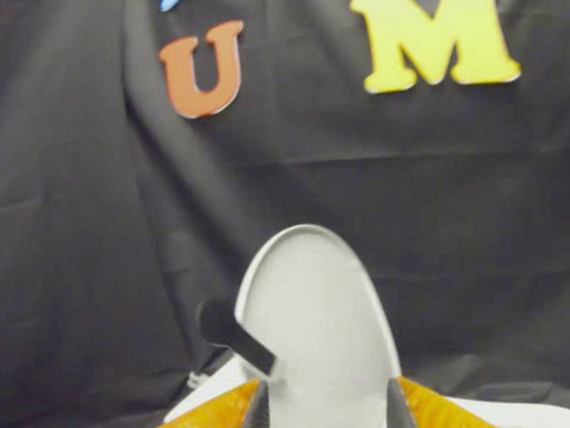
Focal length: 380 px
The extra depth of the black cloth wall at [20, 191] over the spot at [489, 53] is 20.6cm.
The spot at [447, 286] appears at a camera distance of 101.3cm.
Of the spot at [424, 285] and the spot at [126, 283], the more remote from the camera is the spot at [126, 283].
